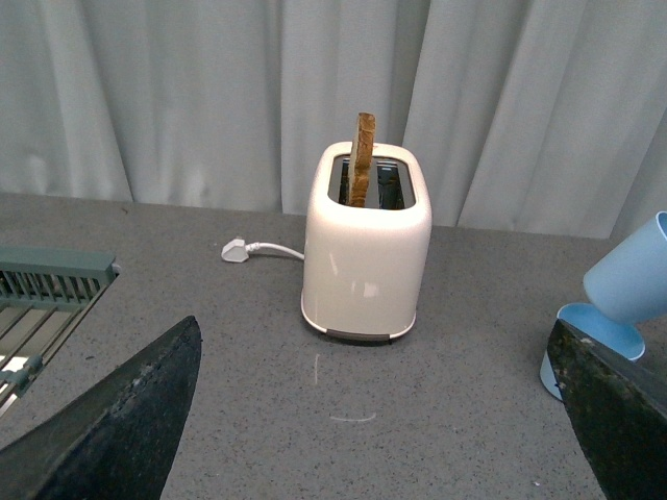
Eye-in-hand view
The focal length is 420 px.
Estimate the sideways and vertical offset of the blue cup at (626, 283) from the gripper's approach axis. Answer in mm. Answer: right: 251 mm; down: 138 mm
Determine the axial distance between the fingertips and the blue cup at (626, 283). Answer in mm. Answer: 226 mm
